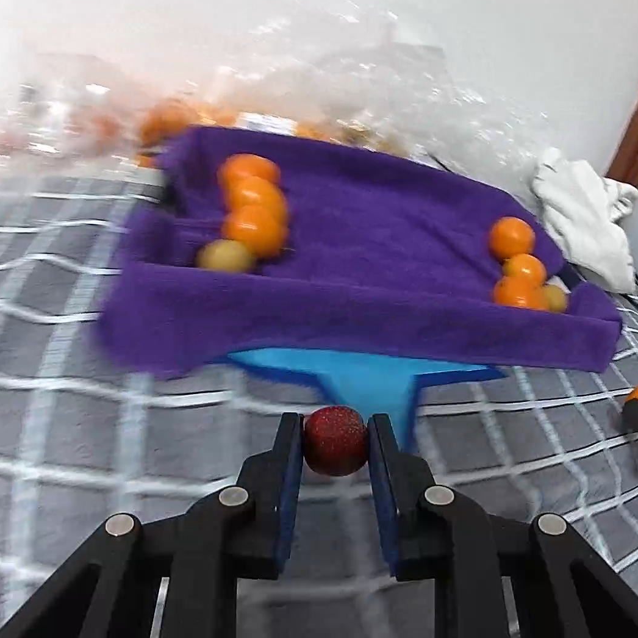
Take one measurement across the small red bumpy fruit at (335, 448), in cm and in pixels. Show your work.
Actual span ~ 2.2 cm
Edge pixels: (335, 406), (335, 476)
Apparent span = 476 - 406 = 70 px
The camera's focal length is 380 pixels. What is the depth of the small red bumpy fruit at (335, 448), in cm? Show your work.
Distance = focal length * actual span / apparent span = 380 * 2.2 / 70 = 11.9 cm
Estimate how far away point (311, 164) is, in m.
0.307
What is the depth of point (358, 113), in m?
0.390
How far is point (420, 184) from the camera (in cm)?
33.9
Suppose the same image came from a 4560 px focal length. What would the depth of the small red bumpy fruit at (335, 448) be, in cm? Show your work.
Distance = focal length * actual span / apparent span = 4560 * 2.2 / 70 = 143.3 cm
